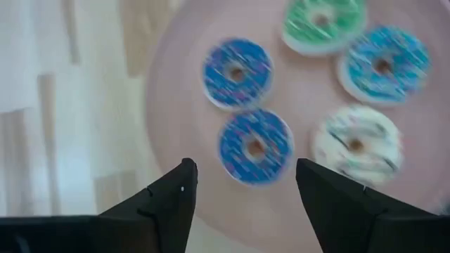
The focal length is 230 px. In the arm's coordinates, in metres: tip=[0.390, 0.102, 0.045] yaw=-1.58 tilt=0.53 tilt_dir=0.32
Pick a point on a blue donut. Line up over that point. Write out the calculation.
Blue donut: pixel (256, 146)
Where the gripper would land: (253, 165)
Gap right in the picture ≈ 0.001 m
Gap up in the picture ≈ 0.012 m
Picture right, in the arm's axes = (cos(yaw), sin(yaw)) = (cos(-1.58), sin(-1.58)) = (-0.009, -1.000)
Picture up, in the arm's axes = (-sin(yaw), cos(yaw)) = (1.000, -0.009)
Move = gap right × picture right + gap up × picture up = 0.001 × (-0.009, -1.000) + 0.012 × (1.000, -0.009) = (0.012, -0.001) m
New position = tip + move = (0.390, 0.102) + (0.012, -0.001) = (0.402, 0.101) m
Length of the move = √(0.012² + (-0.001)²) = 0.012 m
Lined up to begin with (within 0.02 m)? 0.012 < 0.02, so yes
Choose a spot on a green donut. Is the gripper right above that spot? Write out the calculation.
Green donut: pixel (323, 24)
Where the gripper would land: (253, 165)
Gap right in the picture ≈ 0.043 m
Gap up in the picture ≈ 0.082 m
Picture right, in the arm's axes = (cos(yaw), sin(yaw)) = (cos(-1.58), sin(-1.58)) = (-0.009, -1.000)
Picture up, in the arm's axes = (-sin(yaw), cos(yaw)) = (1.000, -0.009)
Move = gap right × picture right + gap up × picture up = 0.043 × (-0.009, -1.000) + 0.082 × (1.000, -0.009) = (0.082, -0.044) m
New position = tip + move = (0.390, 0.102) + (0.082, -0.044) = (0.472, 0.058) m
Length of the move = √(0.082² + (-0.044)²) = 0.093 m
Lined up (within 0.02 m)? 0.093 ≥ 0.02, so no
